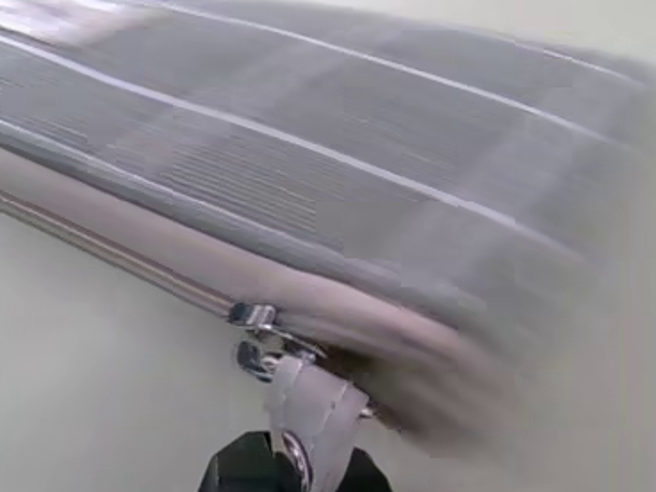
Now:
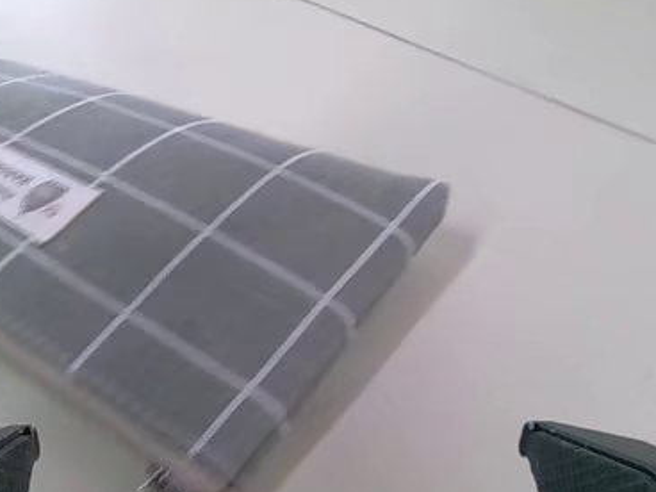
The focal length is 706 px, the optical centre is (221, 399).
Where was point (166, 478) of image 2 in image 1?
moved
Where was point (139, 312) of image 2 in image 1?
moved
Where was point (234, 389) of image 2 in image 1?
moved
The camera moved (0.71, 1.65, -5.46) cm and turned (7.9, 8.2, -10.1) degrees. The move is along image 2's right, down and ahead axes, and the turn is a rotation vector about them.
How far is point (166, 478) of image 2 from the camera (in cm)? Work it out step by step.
Match in image 1: it moved, so can't triangulate
Depth by eye ≈ 17.8 cm
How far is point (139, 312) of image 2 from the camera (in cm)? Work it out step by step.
Match in image 1: it moved, so can't triangulate
Depth by eye ≈ 18.8 cm
